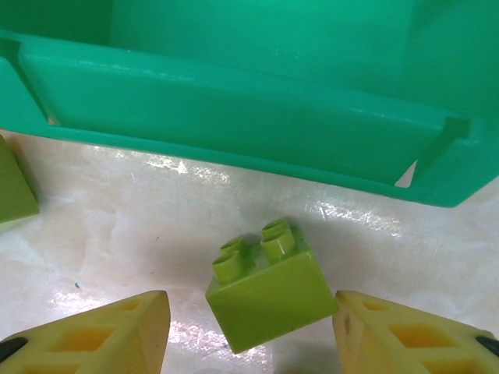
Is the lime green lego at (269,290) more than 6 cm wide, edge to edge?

no

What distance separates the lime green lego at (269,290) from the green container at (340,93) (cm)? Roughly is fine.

5 cm

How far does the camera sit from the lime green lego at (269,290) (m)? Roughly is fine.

0.08 m

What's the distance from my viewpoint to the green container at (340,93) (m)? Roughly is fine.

0.06 m

